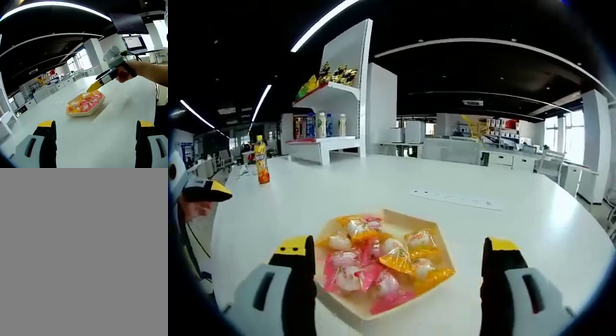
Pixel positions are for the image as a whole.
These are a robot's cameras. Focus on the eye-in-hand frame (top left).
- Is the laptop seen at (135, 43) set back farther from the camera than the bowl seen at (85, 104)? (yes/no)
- Yes.
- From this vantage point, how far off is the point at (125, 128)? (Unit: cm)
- Around 15.0cm.
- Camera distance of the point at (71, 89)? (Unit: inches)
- Around 33.1in.
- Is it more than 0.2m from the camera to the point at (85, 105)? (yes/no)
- Yes.
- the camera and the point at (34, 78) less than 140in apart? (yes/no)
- No.
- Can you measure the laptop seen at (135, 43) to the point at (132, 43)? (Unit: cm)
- Around 5.4cm.
